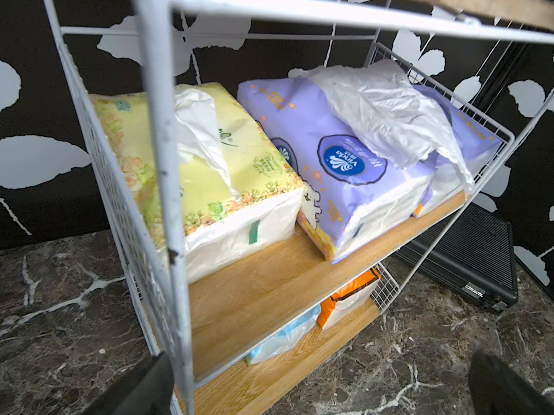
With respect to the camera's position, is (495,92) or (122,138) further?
(495,92)

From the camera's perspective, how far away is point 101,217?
0.505 meters

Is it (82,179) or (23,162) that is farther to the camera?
(82,179)

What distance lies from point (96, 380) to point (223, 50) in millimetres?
389

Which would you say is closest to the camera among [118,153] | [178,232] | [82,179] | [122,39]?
[178,232]

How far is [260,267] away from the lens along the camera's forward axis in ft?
0.647

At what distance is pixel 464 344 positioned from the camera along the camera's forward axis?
1.466 feet

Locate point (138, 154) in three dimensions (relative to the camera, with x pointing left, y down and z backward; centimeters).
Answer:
(7.2, -2.7, -17.3)

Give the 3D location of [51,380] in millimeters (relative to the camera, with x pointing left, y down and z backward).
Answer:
(235, 173, -365)

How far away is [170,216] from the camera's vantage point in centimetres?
6.8

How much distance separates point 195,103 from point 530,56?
0.749 m

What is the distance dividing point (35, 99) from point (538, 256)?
93.8 cm

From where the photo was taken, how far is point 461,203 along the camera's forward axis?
0.919ft

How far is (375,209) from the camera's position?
0.175m

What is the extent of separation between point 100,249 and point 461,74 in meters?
0.735

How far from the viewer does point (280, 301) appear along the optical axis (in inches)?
7.29

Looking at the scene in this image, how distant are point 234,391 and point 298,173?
11.10 inches

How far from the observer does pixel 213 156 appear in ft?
0.591

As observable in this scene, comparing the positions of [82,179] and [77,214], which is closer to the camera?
[82,179]

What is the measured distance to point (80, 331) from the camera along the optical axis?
1.309 ft

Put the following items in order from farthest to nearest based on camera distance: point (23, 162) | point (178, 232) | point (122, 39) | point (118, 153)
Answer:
point (23, 162) → point (122, 39) → point (118, 153) → point (178, 232)

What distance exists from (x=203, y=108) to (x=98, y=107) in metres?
0.058

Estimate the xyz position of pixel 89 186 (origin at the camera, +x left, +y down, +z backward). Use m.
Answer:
(0.259, -0.029, -0.472)
